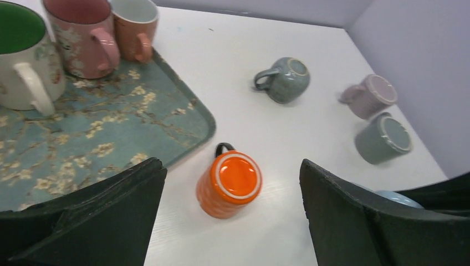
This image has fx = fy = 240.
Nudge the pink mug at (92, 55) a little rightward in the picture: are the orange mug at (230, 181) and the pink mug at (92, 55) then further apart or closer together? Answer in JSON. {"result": "closer together"}
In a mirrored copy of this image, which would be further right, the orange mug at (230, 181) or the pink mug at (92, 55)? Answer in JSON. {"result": "the pink mug"}
